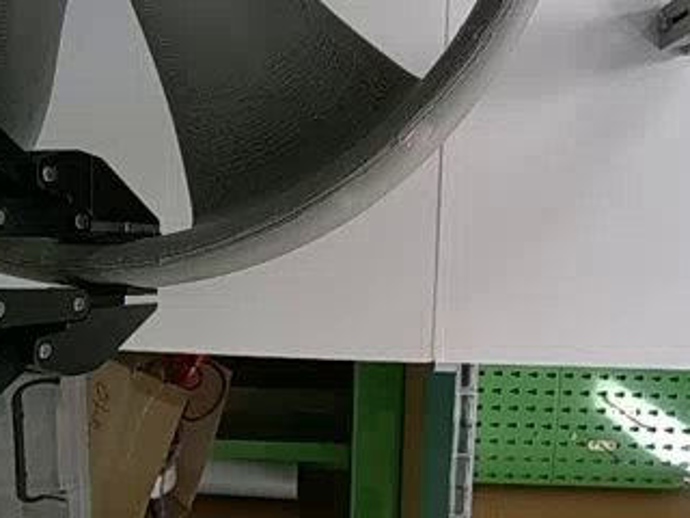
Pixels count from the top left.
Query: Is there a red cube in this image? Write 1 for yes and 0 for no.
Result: 0
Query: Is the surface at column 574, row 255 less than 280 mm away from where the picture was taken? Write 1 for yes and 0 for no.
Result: 0
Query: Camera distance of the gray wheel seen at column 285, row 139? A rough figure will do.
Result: It's about 145 mm away.
